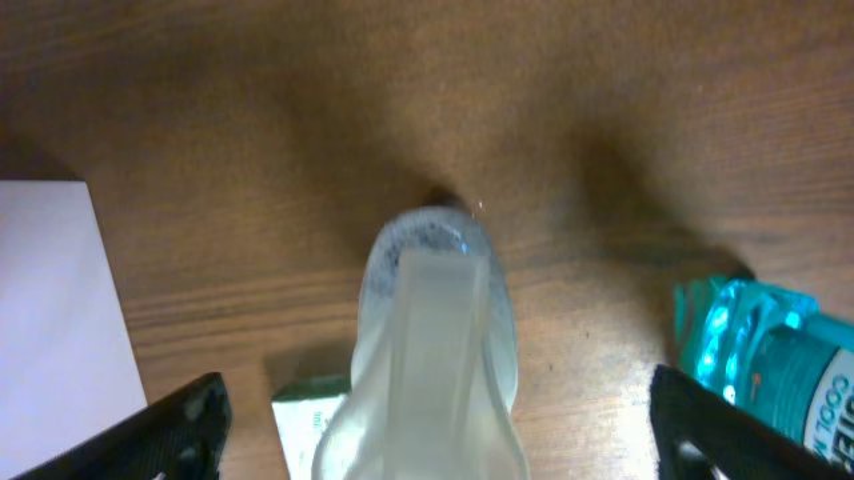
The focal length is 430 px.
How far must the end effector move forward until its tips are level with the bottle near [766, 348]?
Approximately 2.8 in.
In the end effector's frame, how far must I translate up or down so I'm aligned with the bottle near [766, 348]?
Down 1.8 in.
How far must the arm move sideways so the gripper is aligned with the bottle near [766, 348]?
Right 5.6 in.
